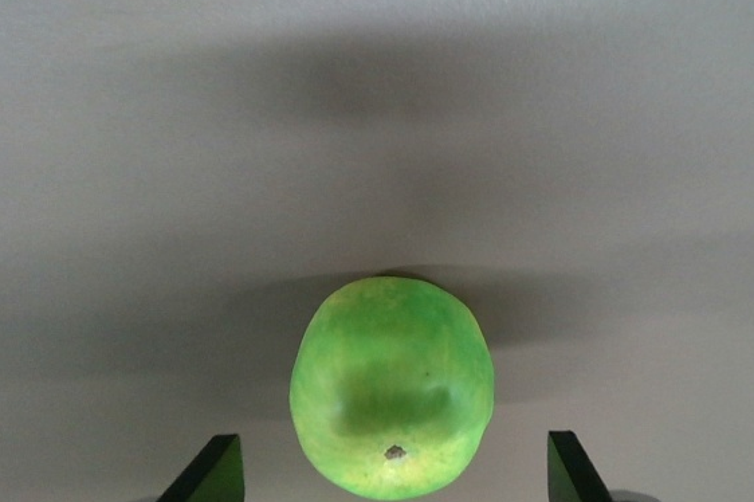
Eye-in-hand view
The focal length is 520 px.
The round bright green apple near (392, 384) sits 0.8 in from the gripper's fingertips.
